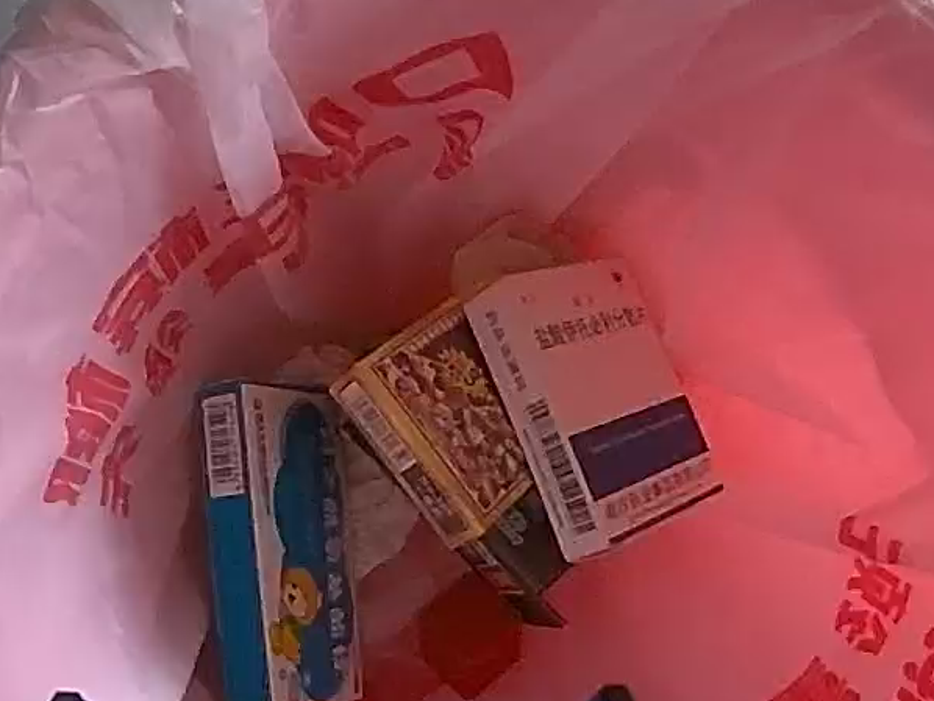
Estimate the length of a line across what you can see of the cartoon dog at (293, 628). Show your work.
Physical span ≈ 3.1 cm
Edge pixels: (287, 661), (306, 568)
Span in pixels = √((306 − 287)² + (661 − 568)²) = 95 px
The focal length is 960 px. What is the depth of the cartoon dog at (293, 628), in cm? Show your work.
Depth = focal length × physical span / span in pixels = 960 × 3.1 / 95 = 31.3 cm
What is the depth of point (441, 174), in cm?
24.7
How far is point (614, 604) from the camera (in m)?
0.332
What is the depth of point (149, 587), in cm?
26.7
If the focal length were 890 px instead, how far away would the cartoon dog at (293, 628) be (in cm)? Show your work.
Depth = focal length × physical span / span in pixels = 890 × 3.1 / 95 = 29.0 cm
